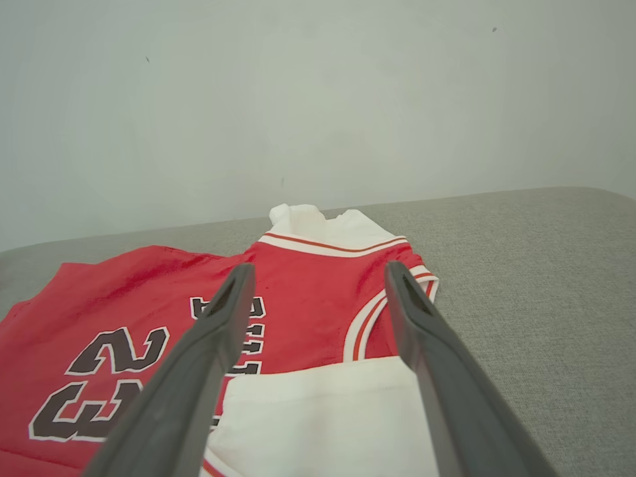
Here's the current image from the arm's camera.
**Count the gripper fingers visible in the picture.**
Two.

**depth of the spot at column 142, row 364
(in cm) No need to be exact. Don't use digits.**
twenty-four centimetres

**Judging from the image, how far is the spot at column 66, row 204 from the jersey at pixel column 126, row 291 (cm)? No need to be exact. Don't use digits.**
fifty-five centimetres

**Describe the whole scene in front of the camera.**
A red sports jersey with black, white-outlined numbers and lettering lies on a grey surface, with some white fabric around it. Two dark gripper fingers reach in from the bottom of the picture, and a plain pale wall fills the background.

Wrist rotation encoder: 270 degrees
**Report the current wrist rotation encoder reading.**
The wrist rotation encoder reads 270 degrees.

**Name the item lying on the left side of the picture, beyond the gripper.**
A red sports jersey.

